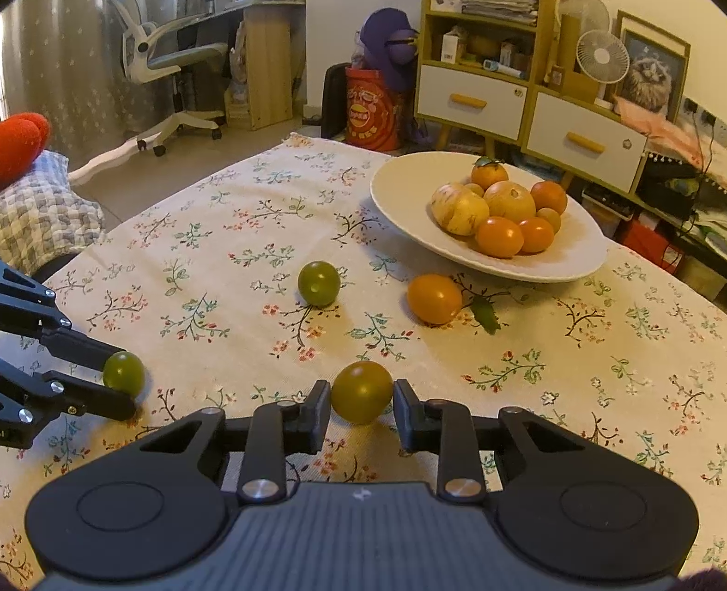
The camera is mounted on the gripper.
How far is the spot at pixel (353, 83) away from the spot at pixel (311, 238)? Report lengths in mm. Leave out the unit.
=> 1175
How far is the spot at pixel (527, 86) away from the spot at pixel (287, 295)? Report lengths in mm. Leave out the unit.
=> 995
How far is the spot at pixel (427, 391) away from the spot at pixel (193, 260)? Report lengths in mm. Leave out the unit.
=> 208
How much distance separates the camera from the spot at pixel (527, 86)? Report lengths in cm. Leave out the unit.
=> 79.5
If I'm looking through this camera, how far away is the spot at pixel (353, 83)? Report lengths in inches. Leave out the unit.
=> 45.8
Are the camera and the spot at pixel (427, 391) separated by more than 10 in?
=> No
